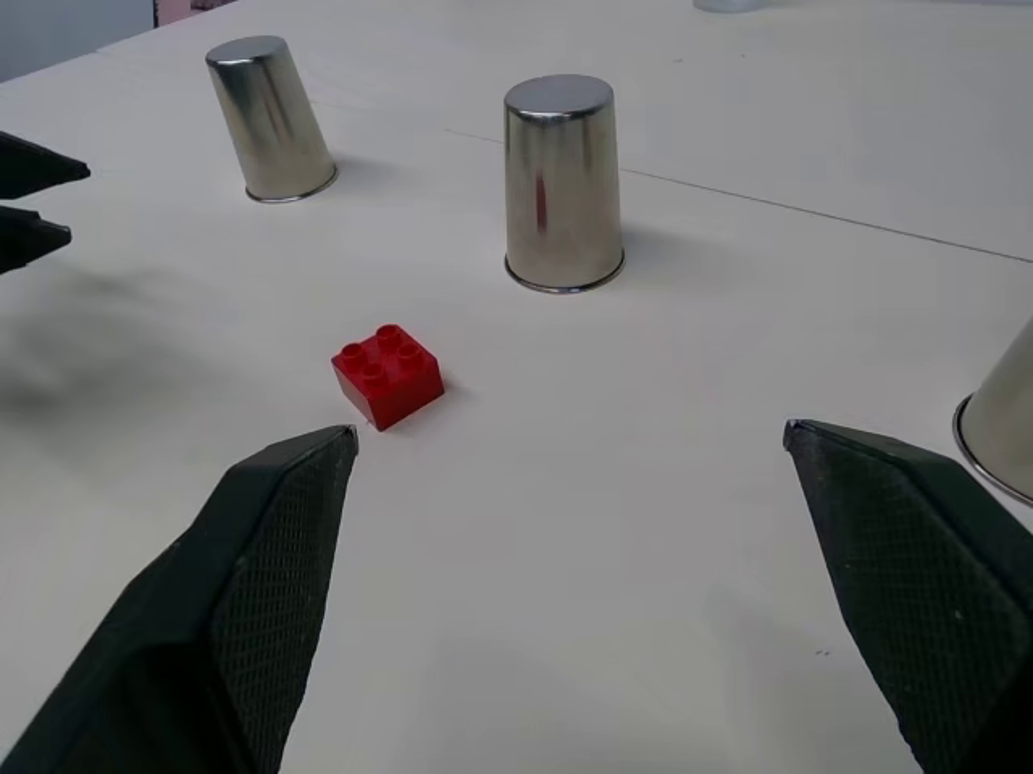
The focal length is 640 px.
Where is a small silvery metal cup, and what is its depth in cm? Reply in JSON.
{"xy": [288, 165], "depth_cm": 36.2}
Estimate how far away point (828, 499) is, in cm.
9.0
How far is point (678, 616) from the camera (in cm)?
15.9
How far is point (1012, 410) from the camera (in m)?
0.18
